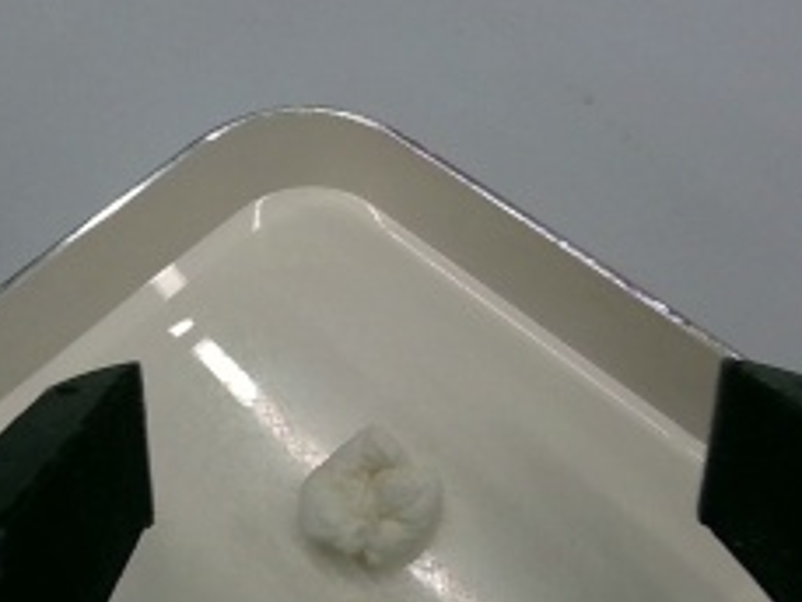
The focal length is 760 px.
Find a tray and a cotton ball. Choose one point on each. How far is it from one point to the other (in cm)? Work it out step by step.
Tray: pixel (330, 295), depth ≈ 16.0 cm
Cotton ball: pixel (369, 495), depth ≈ 12.5 cm
Difference across the image ≈ 3.6 cm
Depth difference = 16.0 - 12.5 = 3.5 cm
Distance = √(difference across the image² + depth difference²) = √(3.6² + 3.5²) = 5.0 cm
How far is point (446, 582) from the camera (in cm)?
12.9
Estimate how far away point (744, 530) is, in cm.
8.9
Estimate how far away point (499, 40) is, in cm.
19.7
